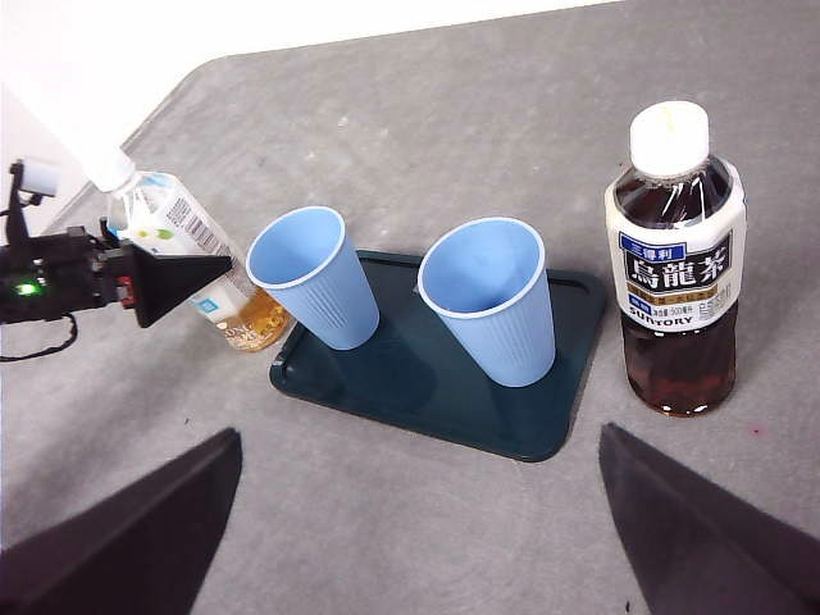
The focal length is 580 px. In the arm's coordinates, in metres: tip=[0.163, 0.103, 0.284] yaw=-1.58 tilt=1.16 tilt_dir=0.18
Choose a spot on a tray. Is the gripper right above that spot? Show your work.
Tray: at (423, 385)
Where the gripper would land: below the picture
Gap right in the picture ≈ -0.100 m
Gap up in the picture ≈ 0.198 m
Picture right, in the arm's axes = (cos(yaw), sin(yaw)) = (cos(-1.58), sin(-1.58)) = (-0.009, -1.000)
Picture up, in the arm's axes = (-sin(yaw), cos(yaw)) = (1.000, -0.009)
Move = gap right × picture right + gap up × picture up = -0.100 × (-0.009, -1.000) + 0.198 × (1.000, -0.009) = (0.199, 0.098) m
New position = tip + move = (0.163, 0.103) + (0.199, 0.098) = (0.362, 0.201) m
Distance to move = √(0.199² + 0.098²) = 0.222 m
Lined up (within 0.02 m)? 0.222 ≥ 0.02, so no
